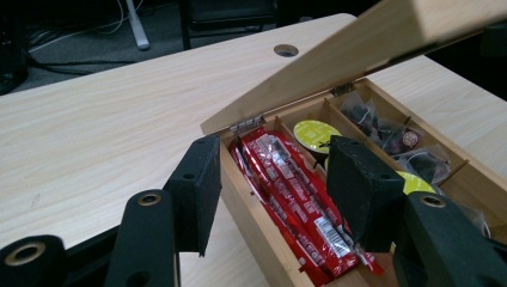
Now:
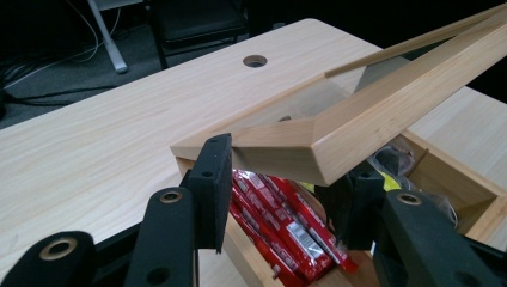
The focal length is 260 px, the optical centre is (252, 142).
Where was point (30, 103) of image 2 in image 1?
[51, 69]
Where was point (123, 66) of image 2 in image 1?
[146, 43]
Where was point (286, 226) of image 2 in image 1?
[314, 220]
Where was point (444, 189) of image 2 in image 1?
[478, 204]
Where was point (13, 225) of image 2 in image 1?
[37, 184]
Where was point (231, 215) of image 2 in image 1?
[259, 202]
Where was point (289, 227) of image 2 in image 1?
[317, 222]
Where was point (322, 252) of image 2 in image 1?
[349, 251]
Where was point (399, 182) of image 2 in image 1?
[432, 189]
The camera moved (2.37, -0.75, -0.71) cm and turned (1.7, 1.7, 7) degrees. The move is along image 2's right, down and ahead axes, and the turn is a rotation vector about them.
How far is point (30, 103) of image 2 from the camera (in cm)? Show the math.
Same point in image 1: (51, 69)
Lens distortion: small
With the camera's turn undone = (51, 69) rotated by (-1.7, -1.7, -7) degrees = (33, 101)
Disparity in x = 33 − 30 = 3 px, too small to triangulate
Depth ≈ 142.7 cm
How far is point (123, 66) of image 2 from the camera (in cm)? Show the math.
Same point in image 1: (146, 43)
Lens distortion: small
With the camera's turn undone = (146, 43) rotated by (-1.7, -1.7, -7) degrees = (127, 65)
Disparity in x = 127 − 123 = 4 px, too small to triangulate
Depth ≈ 161.0 cm
